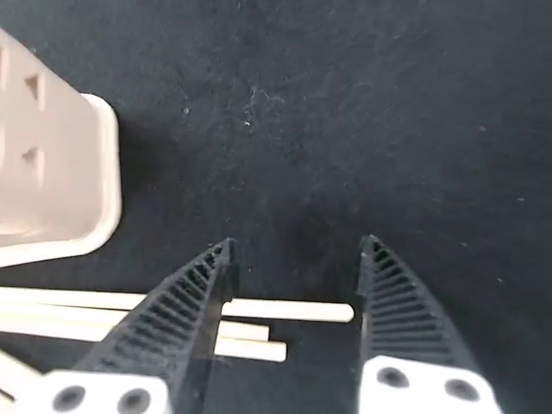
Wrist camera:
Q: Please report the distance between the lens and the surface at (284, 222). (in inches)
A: 6
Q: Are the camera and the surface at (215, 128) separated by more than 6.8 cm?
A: yes
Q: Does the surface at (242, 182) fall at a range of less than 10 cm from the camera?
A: no
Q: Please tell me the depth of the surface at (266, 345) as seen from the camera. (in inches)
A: 6
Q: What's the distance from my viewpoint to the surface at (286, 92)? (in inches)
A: 6
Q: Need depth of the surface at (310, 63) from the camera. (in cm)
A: 16
